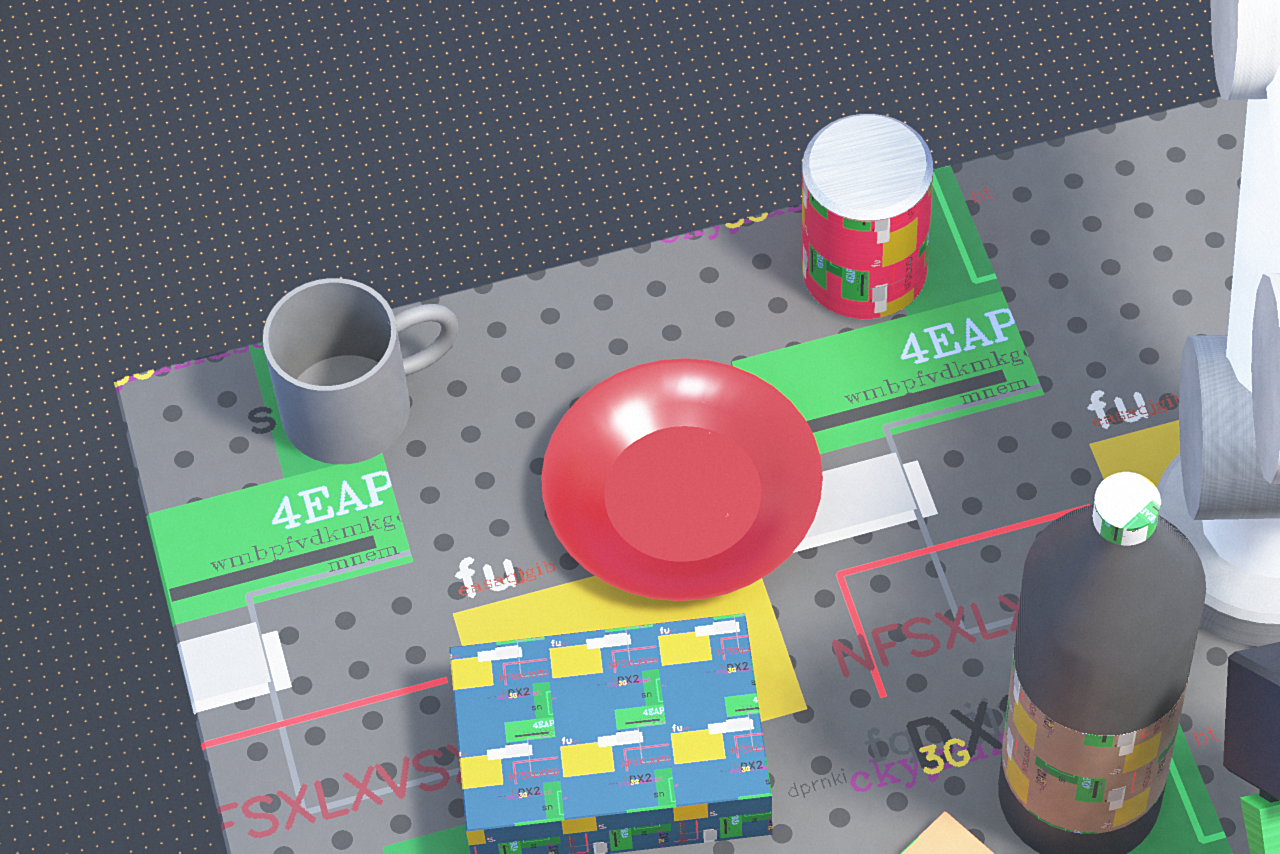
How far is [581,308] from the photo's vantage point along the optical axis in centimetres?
203.5

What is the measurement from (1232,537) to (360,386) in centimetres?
48.7

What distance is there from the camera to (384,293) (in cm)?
287.4

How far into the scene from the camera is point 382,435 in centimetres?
197.5

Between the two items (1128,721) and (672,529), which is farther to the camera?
(672,529)

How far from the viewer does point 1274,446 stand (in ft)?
5.162

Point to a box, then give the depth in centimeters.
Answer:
[611, 739], 183.1 centimeters

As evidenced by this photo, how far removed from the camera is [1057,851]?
6.004ft

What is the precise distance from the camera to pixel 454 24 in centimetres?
301.9

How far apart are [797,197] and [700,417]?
94.8 centimetres

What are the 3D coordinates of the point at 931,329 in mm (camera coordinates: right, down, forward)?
(171, -57, 2018)

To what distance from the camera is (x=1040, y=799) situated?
1790 mm

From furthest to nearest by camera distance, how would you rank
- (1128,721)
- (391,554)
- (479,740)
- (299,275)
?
(299,275) → (391,554) → (479,740) → (1128,721)

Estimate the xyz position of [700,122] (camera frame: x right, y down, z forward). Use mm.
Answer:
(52, -261, 2954)

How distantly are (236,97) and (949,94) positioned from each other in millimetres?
615

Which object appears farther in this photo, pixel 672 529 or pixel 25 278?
pixel 25 278

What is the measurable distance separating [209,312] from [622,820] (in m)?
1.151

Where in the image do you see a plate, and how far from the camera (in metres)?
(682, 479), 1.967 metres

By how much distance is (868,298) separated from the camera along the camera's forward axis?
199.9 centimetres
